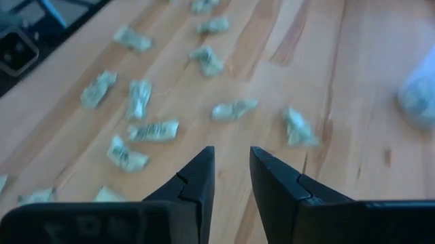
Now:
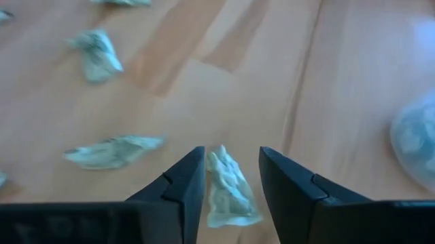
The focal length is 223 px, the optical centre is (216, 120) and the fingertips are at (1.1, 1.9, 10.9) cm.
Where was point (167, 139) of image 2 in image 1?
[258, 103]
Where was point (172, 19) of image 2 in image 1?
[244, 37]
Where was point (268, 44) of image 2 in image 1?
[308, 47]
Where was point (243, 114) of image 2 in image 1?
[297, 91]
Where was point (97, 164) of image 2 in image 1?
[224, 119]
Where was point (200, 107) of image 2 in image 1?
[271, 87]
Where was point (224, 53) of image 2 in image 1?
[281, 55]
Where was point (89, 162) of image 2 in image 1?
[220, 116]
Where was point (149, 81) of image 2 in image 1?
[238, 74]
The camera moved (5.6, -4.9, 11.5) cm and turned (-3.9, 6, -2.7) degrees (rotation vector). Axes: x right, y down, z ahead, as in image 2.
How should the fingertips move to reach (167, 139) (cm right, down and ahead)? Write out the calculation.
In image 1: (258, 103)
Lens distortion: small
With the camera's turn undone = (258, 103) rotated by (3.9, -6, 2.7) degrees = (236, 89)
Disparity in x = 236 - 167 = 69 px
Pixels from centre = 236 - 216 = 20 px
Depth = (focal length * move right - pixels from centre * move ahead) / disparity = (223 * 5.6 - 20 * 11.5) / 69 = (1248.8 - 230) / 69 = 1018.8 / 69 = 14.8 cm
Right of the camera = (x - centre x) * depth / focal length = (167 - 216) * 14.8 / 223 = -3.3 cm
Down from the camera = (y - centre y) * depth / focal length = (139 - 120) * 14.8 / 223 = 1.3 cm
From the fingertips = (right, down, depth) - fingertips = (-3.3, 1.3, 14.8) - (1.1, 1.9, 10.9) = (-4.4, -0.6, 3.9) cm
Between the fingers? no
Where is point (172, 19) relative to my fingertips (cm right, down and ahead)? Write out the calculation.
In image 1: (244, 37)
Lens distortion: small
With the camera's turn undone = (244, 37) rotated by (3.9, -6, 2.7) degrees = (225, 21)
Disparity in x = 225 - 172 = 53 px
Pixels from centre = 225 - 216 = 9 px
Depth = (focal length * move right - pixels from centre * move ahead) / disparity = (223 * 5.6 - 9 * 11.5) / 53 = (1248.8 - 103.5) / 53 = 1145.3 / 53 = 21.6 cm
Right of the camera = (x - centre x) * depth / focal length = (172 - 216) * 21.6 / 223 = -4.3 cm
Down from the camera = (y - centre y) * depth / focal length = (19 - 120) * 21.6 / 223 = -9.8 cm
From the fingertips = (right, down, depth) - fingertips = (-4.3, -9.8, 21.6) - (1.1, 1.9, 10.9) = (-5.4, -11.7, 10.7) cm
Between the fingers? no
